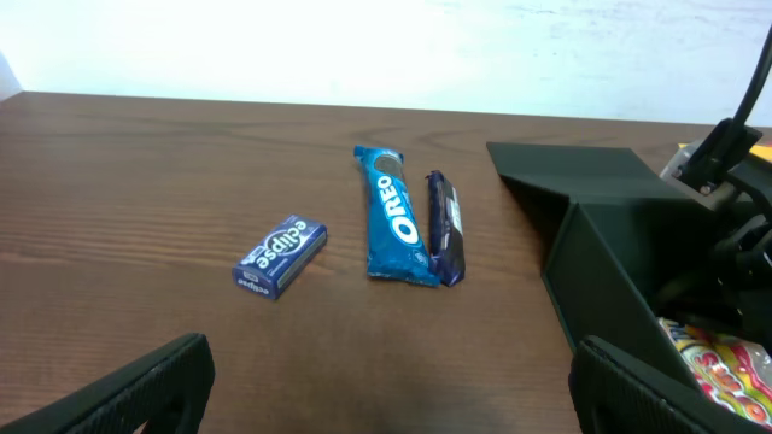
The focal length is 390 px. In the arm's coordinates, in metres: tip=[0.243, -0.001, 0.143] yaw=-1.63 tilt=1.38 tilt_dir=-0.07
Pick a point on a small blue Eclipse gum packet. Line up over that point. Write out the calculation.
Small blue Eclipse gum packet: pixel (269, 267)
Where the gripper would land: below the picture
Offset right in the picture ≈ -0.083 m
Offset up in the picture ≈ 0.156 m
Picture right, in the arm's axes = (cos(yaw), sin(yaw)) = (cos(-1.63), sin(-1.63)) = (-0.059, -0.998)
Picture up, in the arm's axes = (-sin(yaw), cos(yaw)) = (0.998, -0.059)
Move = offset right · picture right + offset up · picture up = -0.083 · (-0.059, -0.998) + 0.156 · (0.998, -0.059) = (0.161, 0.074) m
New position = tip + move = (0.243, -0.001) + (0.161, 0.074) = (0.404, 0.073) m
Length of the move = √(0.161² + 0.074²) = 0.177 m
Lined up before the move (within 0.02 m)? 0.177 ≥ 0.02, so no
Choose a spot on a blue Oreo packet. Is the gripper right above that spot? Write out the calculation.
Blue Oreo packet: pixel (398, 258)
Where the gripper would land: below the picture
Offset right in the picture ≈ 0.014 m
Offset up in the picture ≈ 0.164 m
Picture right, in the arm's axes = (cos(yaw), sin(yaw)) = (cos(-1.63), sin(-1.63)) = (-0.059, -0.998)
Picture up, in the arm's axes = (-sin(yaw), cos(yaw)) = (0.998, -0.059)
Move = offset right · picture right + offset up · picture up = 0.014 · (-0.059, -0.998) + 0.164 · (0.998, -0.059) = (0.163, -0.024) m
New position = tip + move = (0.243, -0.001) + (0.163, -0.024) = (0.406, -0.025) m
Length of the move = √(0.163² + (-0.024)²) = 0.165 m
Lined up (within 0.02 m)? 0.165 ≥ 0.02, so no
